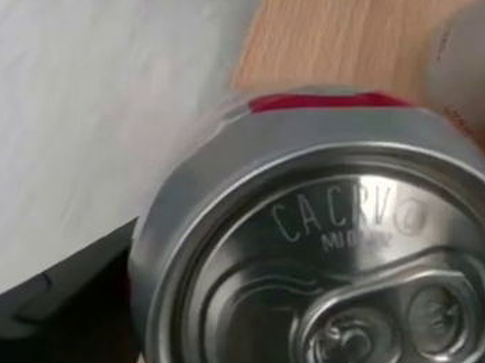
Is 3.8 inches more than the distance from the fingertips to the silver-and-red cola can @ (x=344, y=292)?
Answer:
Yep.
